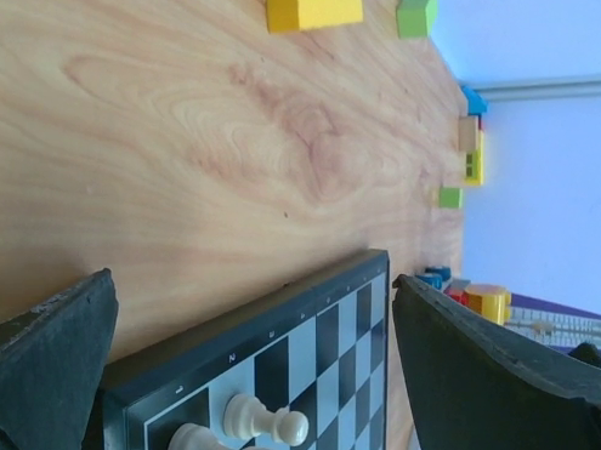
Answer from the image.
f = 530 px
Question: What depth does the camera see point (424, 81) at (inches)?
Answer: 22.2in

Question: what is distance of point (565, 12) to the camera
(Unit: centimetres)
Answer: 56.9cm

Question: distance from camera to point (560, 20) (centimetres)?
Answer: 59.2cm

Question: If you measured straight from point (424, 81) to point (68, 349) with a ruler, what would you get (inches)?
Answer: 20.5in

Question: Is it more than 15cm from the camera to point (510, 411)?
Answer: no

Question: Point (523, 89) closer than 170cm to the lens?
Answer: yes

